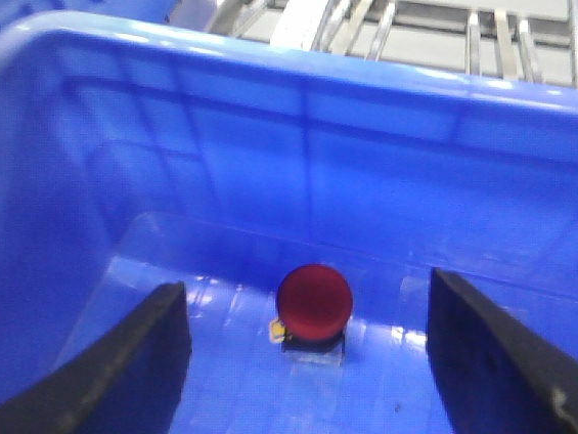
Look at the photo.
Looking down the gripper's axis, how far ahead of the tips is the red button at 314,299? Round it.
about 11 centimeters

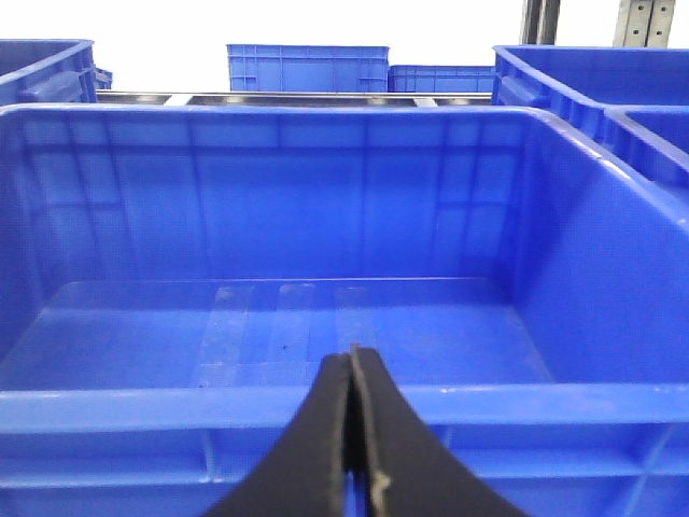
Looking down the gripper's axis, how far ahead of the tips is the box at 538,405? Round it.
about 3 centimeters

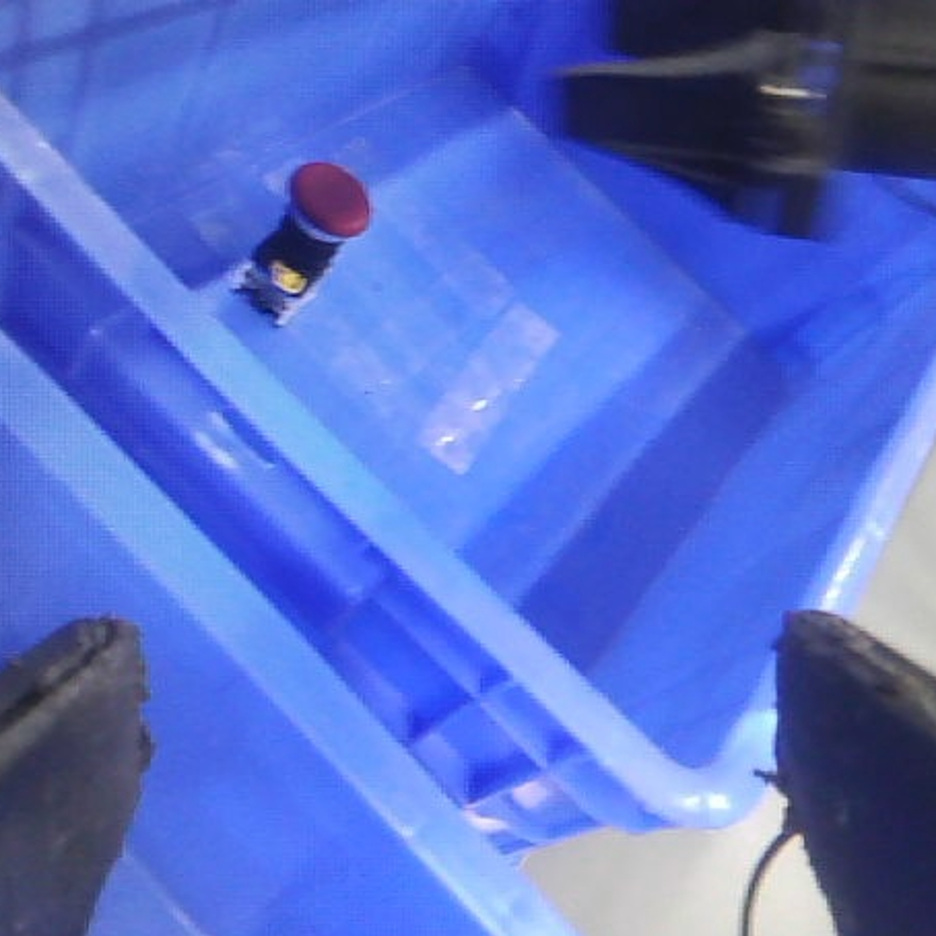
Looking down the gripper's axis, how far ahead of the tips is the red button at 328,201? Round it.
about 35 centimeters

